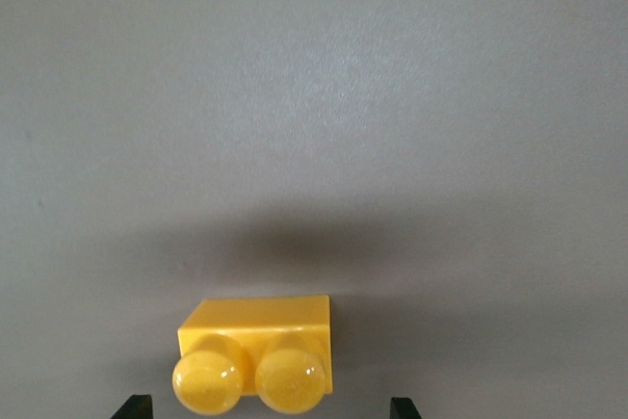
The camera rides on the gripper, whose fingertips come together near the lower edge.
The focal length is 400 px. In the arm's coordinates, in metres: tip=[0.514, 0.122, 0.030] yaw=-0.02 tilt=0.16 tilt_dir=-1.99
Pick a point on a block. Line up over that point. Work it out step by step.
Block: pixel (255, 351)
Where the gripper would land: (282, 360)
Error right in the image ≈ -0.006 m
Error up in the image ≈ 0.024 m
Image right, in the arm's axes = (cos(yaw), sin(yaw)) = (cos(-0.02), sin(-0.02)) = (1.000, -0.020)
Image up, in the arm's axes = (-sin(yaw), cos(yaw)) = (0.020, 1.000)
Move = error right × image right + error up × image up = -0.006 × (1.000, -0.020) + 0.024 × (0.020, 1.000) = (-0.006, 0.024) m
Target = tip + move = (0.514, 0.122) + (-0.006, 0.024) = (0.508, 0.146) m
Length of the move = √((-0.006)² + 0.024²) = 0.025 m
Lined up already (within 0.02 m)? 0.025 ≥ 0.02, so no
